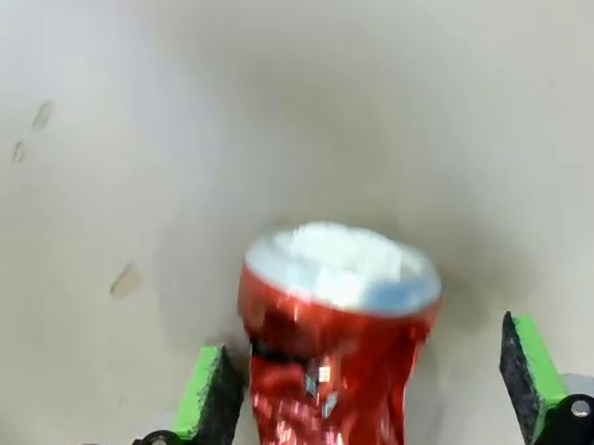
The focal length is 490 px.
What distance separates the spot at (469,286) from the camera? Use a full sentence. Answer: The distance between the lens and the spot at (469,286) is 6.0 inches.
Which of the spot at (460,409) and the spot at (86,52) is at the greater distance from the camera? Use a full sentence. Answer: Of the spot at (460,409) and the spot at (86,52), the one sitting further away is the spot at (460,409).
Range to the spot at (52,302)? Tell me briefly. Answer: The depth of the spot at (52,302) is 5.7 inches.
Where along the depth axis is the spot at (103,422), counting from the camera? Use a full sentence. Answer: The estimated depth of the spot at (103,422) from the camera is 6.0 inches.
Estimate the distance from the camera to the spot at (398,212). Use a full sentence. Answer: Along the camera's viewing axis, the spot at (398,212) is 5.7 inches out.
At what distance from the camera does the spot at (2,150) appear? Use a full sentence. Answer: From the viewpoint of this photo, the spot at (2,150) is 5.3 inches away.
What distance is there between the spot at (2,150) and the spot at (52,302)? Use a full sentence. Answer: The direct distance between the spot at (2,150) and the spot at (52,302) works out to 2.0 inches.
